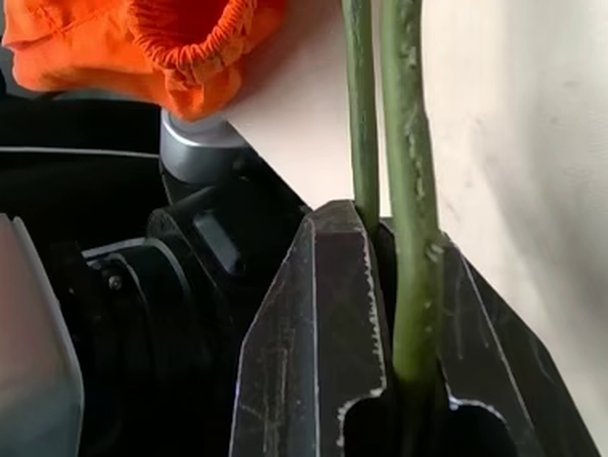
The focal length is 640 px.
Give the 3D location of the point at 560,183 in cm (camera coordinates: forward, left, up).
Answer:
(11.1, -4.6, 0.8)

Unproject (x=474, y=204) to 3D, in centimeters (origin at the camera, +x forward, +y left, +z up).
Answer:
(12.8, -3.5, 0.5)

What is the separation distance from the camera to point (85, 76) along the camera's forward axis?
0.203m

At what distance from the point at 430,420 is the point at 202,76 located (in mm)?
121

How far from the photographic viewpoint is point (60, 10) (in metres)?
0.191

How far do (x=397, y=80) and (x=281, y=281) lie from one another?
2.5 centimetres

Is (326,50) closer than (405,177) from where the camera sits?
No

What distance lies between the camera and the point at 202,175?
0.436 metres

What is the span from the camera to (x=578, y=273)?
0.367 feet

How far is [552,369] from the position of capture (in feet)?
0.210

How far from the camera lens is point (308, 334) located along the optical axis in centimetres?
6.4

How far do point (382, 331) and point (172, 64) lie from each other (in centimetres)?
11.4

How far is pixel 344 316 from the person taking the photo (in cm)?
6.5

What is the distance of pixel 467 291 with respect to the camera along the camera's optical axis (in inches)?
2.78

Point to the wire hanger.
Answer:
[400,92]

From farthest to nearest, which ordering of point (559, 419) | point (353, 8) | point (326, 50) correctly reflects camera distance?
point (326, 50)
point (353, 8)
point (559, 419)

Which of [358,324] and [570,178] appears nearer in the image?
[358,324]
